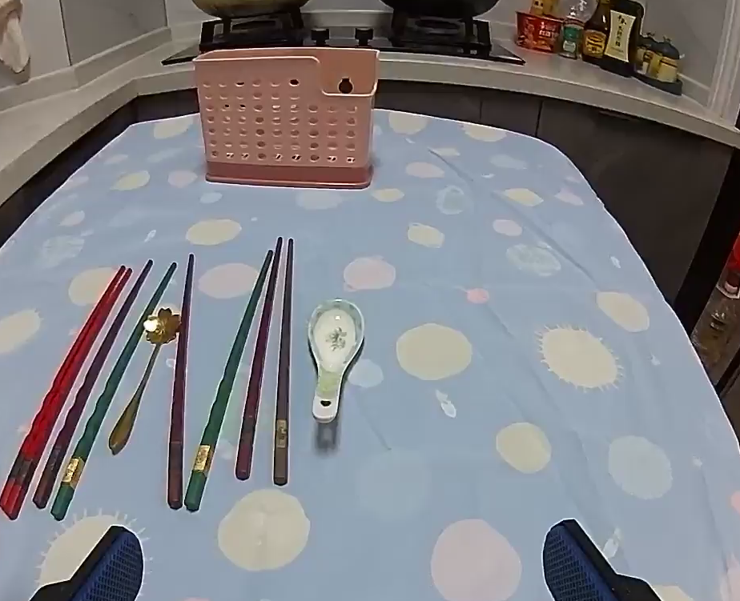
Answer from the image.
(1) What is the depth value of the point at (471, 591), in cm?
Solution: 19.8 centimeters
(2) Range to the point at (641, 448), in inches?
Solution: 10.6 inches
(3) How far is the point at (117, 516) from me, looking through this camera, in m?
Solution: 0.218 meters
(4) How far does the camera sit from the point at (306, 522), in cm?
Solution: 22.5 centimeters
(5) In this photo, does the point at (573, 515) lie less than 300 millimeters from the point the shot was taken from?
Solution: Yes
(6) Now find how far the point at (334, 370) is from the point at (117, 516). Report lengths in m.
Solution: 0.153 meters
